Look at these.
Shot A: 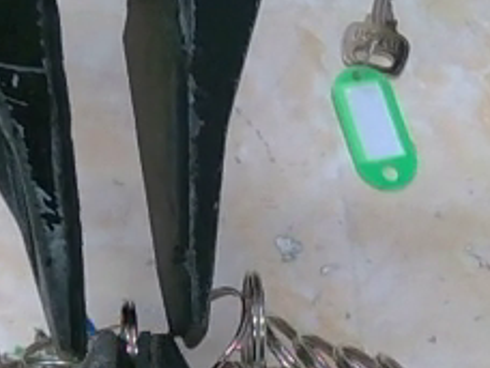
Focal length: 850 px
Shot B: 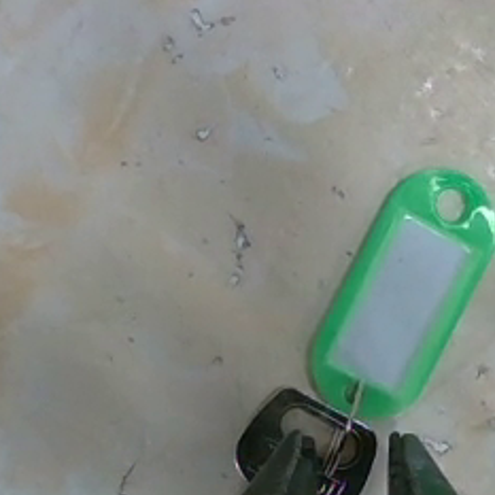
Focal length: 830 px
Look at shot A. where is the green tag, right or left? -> Right
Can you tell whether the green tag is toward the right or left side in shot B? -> Right
